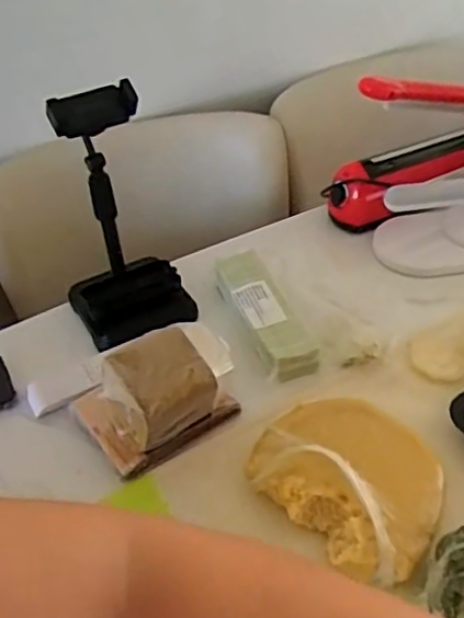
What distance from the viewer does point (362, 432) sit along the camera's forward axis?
0.554 metres

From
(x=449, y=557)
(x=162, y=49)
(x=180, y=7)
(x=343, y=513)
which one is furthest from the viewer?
(x=162, y=49)

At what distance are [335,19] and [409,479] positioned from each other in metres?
0.839

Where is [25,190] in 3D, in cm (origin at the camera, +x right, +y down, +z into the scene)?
(-25.8, -14.8, 79.2)

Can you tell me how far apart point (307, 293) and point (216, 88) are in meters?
0.633

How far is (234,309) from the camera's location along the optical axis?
70.2cm

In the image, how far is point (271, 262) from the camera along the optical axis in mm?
788

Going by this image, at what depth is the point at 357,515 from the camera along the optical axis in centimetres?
49.0

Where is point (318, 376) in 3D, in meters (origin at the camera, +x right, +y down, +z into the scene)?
(0.090, 0.071, 0.648)

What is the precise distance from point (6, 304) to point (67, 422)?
0.343 meters

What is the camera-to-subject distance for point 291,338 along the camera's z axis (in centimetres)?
63.9

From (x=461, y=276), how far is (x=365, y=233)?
0.448 feet

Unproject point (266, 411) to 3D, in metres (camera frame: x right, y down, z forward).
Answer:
(0.034, 0.103, 0.620)

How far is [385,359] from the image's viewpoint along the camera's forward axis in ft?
2.119

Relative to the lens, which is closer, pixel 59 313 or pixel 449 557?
pixel 449 557

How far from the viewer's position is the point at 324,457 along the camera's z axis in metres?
0.519

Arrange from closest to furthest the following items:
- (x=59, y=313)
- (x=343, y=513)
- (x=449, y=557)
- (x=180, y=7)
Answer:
(x=449, y=557) → (x=343, y=513) → (x=59, y=313) → (x=180, y=7)

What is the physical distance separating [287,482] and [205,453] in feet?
0.345

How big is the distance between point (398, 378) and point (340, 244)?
0.247m

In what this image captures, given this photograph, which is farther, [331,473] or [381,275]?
[381,275]

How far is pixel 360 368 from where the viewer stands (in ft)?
2.122

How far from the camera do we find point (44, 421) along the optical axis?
62.3cm

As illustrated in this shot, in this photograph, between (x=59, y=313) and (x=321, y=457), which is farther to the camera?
(x=59, y=313)
